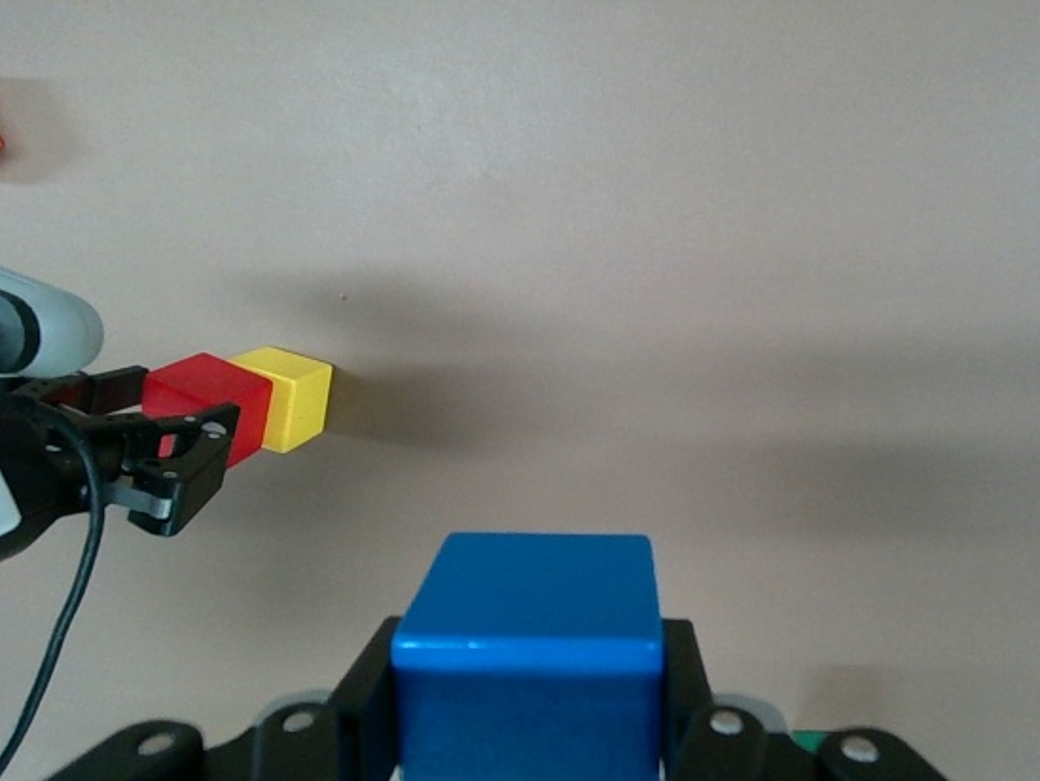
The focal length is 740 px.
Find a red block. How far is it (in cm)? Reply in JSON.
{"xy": [199, 381], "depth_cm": 39.0}
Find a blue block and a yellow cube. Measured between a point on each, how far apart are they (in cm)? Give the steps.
Blue block: pixel (529, 637), depth ~ 13.0 cm
Yellow cube: pixel (302, 380), depth ~ 44.5 cm
Gap in the image plane ~ 17.2 cm
Depth gap = 44.5 - 13.0 = 31.5 cm
Distance = sqrt(gap in the image plane**2 + depth gap**2) = sqrt(17.2**2 + 31.5**2) = 35.9 cm
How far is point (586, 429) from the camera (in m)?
0.48
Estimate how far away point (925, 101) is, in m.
0.41
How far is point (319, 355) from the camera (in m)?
0.49
